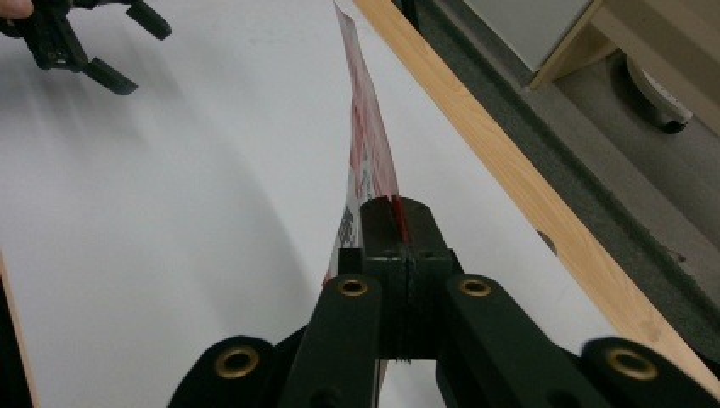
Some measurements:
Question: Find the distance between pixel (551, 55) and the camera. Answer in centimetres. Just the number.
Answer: 138.2

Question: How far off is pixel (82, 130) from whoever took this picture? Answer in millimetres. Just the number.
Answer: 393

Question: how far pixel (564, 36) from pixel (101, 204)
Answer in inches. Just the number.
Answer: 59.1

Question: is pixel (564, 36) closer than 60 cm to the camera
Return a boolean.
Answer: false

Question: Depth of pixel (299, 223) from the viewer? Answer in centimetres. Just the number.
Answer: 39.1

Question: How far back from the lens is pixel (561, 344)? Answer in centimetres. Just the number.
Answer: 38.2

